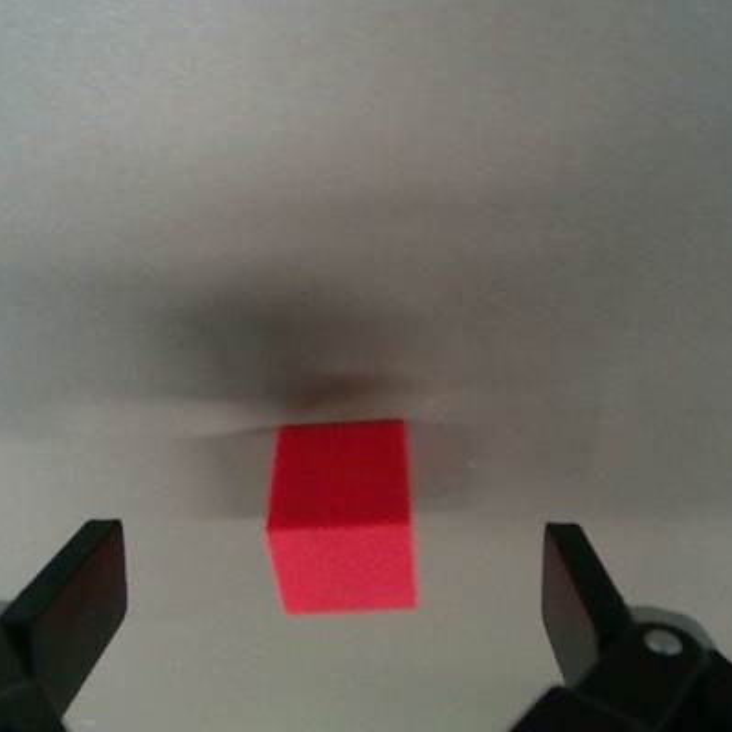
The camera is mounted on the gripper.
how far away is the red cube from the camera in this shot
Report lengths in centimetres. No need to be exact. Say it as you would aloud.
seventeen centimetres
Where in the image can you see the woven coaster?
not in view
